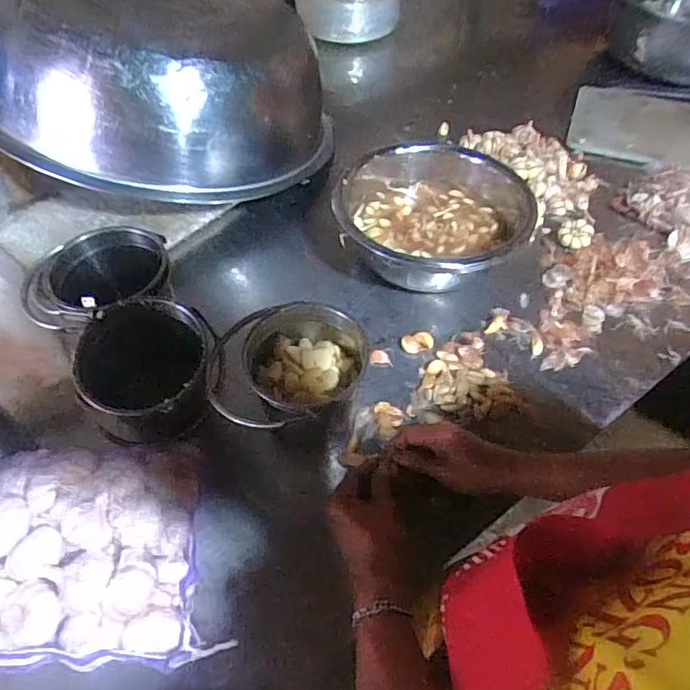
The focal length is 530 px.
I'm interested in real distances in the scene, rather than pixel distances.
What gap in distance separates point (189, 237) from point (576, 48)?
103.1 centimetres

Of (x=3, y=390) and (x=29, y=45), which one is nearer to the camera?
(x=3, y=390)

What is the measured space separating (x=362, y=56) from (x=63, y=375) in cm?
103.0

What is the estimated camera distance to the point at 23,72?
28.73 inches

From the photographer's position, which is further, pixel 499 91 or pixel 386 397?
pixel 499 91

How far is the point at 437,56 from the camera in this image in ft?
4.860

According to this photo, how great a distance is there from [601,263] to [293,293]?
0.465 metres

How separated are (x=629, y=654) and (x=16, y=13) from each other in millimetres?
928

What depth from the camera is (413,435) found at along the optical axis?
1.905 ft

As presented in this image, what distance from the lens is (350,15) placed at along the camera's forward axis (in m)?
1.205

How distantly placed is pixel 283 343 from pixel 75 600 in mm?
315

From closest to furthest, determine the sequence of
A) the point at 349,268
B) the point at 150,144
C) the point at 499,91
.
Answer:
the point at 150,144 < the point at 349,268 < the point at 499,91

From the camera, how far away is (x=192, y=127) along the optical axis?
75.3 cm

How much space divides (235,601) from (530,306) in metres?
0.549

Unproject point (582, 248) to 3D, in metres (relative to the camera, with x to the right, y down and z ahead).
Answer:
(0.369, -0.149, 0.823)

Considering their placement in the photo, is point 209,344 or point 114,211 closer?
point 209,344

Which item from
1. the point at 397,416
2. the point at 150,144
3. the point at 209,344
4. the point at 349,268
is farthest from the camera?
the point at 349,268

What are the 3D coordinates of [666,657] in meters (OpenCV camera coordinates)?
(0.131, 0.128, 0.217)

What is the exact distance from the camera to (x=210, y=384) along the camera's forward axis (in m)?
0.578

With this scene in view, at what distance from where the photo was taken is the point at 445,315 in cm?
78.4

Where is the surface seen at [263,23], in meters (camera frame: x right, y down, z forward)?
(-0.161, -0.634, 1.045)

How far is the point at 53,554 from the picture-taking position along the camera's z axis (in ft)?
1.505

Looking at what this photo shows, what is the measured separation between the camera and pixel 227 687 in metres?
0.512
